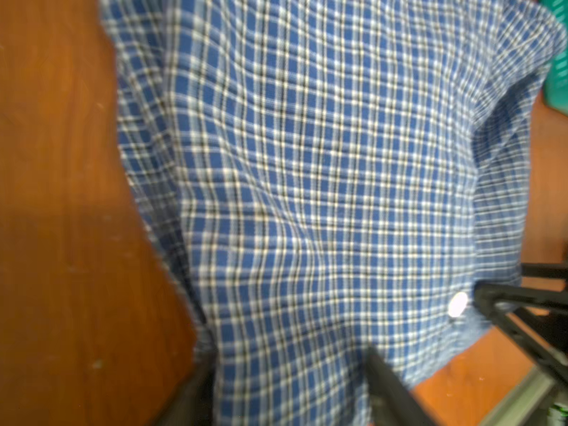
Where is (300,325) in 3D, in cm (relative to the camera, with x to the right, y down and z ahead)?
(0.6, 3.8, 8.6)

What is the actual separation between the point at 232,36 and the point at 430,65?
0.09 metres

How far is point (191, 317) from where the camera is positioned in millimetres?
92

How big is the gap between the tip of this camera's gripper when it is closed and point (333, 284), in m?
0.03

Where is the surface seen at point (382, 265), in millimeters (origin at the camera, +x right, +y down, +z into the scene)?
(45, 23, 108)

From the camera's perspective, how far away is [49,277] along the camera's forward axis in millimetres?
81

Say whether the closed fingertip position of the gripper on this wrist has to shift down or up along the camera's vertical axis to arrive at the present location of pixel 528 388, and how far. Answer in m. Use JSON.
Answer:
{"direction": "down", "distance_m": 0.131}

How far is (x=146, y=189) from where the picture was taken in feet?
0.29

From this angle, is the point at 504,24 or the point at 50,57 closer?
the point at 50,57

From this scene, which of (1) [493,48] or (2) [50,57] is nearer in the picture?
(2) [50,57]

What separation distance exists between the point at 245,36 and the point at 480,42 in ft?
0.42

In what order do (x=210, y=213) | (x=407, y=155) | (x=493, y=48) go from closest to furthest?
(x=210, y=213) < (x=407, y=155) < (x=493, y=48)

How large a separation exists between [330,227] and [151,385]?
90 mm

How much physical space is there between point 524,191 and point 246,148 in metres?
0.21

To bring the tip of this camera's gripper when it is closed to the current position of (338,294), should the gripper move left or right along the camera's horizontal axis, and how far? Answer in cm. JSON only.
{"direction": "right", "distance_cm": 2.0}

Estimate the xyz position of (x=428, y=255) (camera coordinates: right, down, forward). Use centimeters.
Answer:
(7.4, 2.0, 11.8)

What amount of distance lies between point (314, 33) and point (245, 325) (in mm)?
105

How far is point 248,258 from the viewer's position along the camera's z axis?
77mm

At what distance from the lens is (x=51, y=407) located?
79 mm

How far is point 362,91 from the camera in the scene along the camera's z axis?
4.13 inches

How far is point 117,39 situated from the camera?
0.08 metres

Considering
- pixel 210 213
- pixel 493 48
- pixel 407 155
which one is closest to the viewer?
pixel 210 213

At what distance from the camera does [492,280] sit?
0.541 feet

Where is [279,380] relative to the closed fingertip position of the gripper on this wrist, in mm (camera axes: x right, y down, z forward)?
(-5, -1, -14)

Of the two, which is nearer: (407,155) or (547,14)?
(407,155)

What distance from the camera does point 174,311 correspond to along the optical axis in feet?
0.32

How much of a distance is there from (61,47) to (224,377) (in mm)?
115
